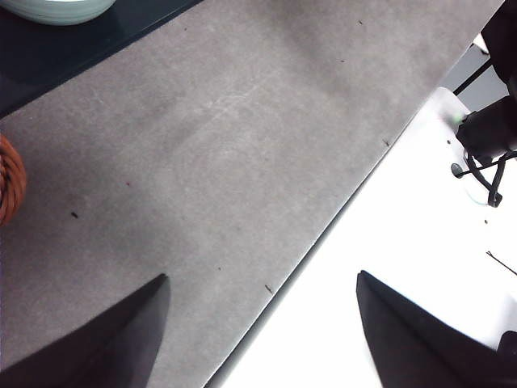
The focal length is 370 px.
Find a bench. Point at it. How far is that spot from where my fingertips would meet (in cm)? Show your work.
Where the fingertips would meet: at (267, 282), depth ≈ 12.3 cm
Bench: at (243, 145), depth ≈ 33.3 cm
Ahead = object depth - fingertip depth = 33.3 - 12.3 = 21.0 cm
Right of the fingertips ≈ -2.0 cm
Down from the fingertips ≈ -7.4 cm
Distance = √(ahead² + right² + down²) = √(21.0² + (-2.0)² + (-7.4)²) = 22.4 cm
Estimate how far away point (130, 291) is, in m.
0.260
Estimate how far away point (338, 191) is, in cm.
36.3
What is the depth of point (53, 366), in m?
0.072
